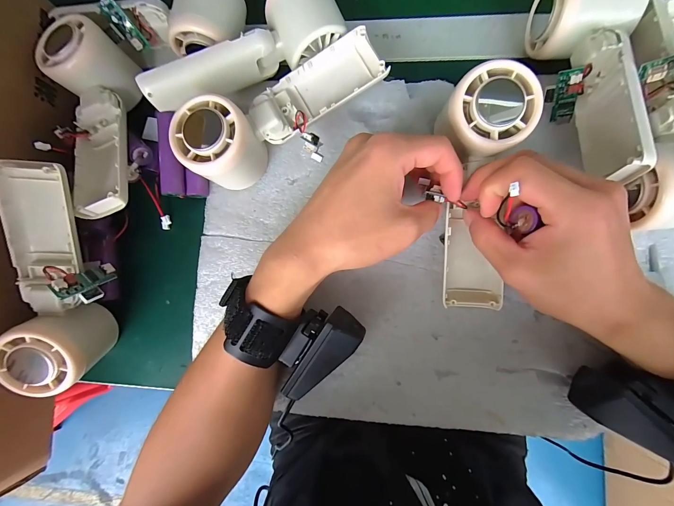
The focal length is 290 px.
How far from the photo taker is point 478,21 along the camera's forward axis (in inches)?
10.32

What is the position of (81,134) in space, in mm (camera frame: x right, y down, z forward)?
(-211, -98, 242)

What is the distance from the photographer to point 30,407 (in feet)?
0.799

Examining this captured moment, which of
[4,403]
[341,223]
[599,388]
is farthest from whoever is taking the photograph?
[4,403]

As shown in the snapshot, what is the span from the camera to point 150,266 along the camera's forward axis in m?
0.270

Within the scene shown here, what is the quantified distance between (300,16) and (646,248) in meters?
0.313

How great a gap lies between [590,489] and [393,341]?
1126mm

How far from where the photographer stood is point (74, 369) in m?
0.213

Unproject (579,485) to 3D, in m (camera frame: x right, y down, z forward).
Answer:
(0.720, 0.689, 0.872)

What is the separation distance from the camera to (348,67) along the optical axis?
22.8 cm

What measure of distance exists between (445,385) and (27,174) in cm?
34.6

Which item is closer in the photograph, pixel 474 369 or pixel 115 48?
pixel 474 369

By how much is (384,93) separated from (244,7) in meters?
0.145

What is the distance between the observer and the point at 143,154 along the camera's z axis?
254 millimetres

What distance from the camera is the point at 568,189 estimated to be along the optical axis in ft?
0.497

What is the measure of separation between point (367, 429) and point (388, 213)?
313 millimetres

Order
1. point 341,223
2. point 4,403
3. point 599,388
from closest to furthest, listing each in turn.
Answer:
1. point 341,223
2. point 599,388
3. point 4,403

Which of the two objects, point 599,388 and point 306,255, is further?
point 599,388

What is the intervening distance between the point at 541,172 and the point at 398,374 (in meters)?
0.168

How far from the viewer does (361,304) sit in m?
0.238

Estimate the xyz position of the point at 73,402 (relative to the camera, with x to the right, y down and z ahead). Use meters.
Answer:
(-0.816, 0.462, 0.910)

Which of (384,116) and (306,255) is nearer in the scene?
(306,255)

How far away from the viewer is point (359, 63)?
0.744 feet
